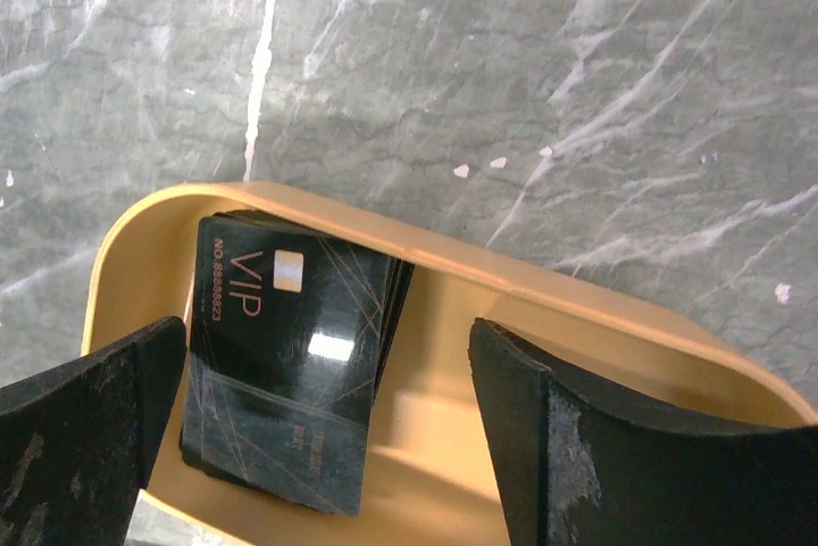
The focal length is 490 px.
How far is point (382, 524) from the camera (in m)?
0.170
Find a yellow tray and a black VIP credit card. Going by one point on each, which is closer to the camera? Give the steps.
Yellow tray: at (431, 499), depth: about 17.6 cm
Black VIP credit card: at (298, 292), depth: about 13.9 cm
Compare the depths: 13.9 < 17.6
Answer: black VIP credit card
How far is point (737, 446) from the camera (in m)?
0.048
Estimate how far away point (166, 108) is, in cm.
17.0
